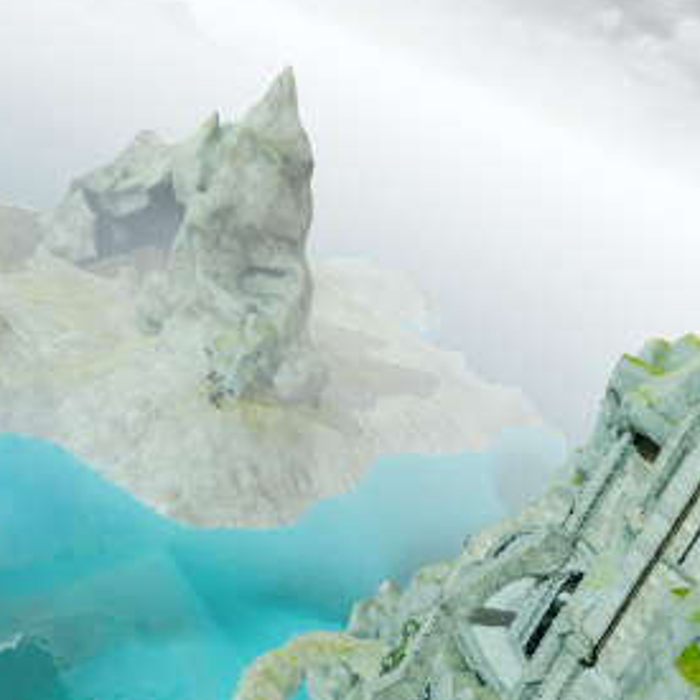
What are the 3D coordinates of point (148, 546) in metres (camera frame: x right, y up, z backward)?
(-15.67, -14.52, -63.70)

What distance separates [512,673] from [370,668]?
19328 millimetres

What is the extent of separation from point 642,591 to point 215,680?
31.7m

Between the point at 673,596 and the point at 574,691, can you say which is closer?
the point at 673,596

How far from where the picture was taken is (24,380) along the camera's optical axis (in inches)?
2689

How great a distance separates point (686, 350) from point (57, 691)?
42062 mm

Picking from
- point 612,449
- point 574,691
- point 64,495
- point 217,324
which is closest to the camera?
point 574,691

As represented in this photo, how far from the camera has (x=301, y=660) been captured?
58.2 metres

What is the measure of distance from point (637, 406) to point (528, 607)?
12.3 m

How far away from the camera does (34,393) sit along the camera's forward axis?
2665 inches

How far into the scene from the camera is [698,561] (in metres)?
31.4

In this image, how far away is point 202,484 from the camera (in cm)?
6767

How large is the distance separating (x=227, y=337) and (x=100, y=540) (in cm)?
2166

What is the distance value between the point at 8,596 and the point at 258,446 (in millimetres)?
23801

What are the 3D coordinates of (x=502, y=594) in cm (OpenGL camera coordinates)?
(813, -1301, -4754)

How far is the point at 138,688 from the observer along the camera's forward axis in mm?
52042

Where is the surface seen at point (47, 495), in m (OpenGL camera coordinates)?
(-24.00, -10.97, -64.24)

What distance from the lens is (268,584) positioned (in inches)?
2704

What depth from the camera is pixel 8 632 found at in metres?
54.8

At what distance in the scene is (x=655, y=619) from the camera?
49.3 feet

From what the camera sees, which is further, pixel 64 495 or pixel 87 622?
pixel 64 495

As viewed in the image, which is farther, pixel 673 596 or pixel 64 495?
pixel 64 495

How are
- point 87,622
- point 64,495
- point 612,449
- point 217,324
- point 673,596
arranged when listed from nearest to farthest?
1. point 673,596
2. point 612,449
3. point 87,622
4. point 64,495
5. point 217,324
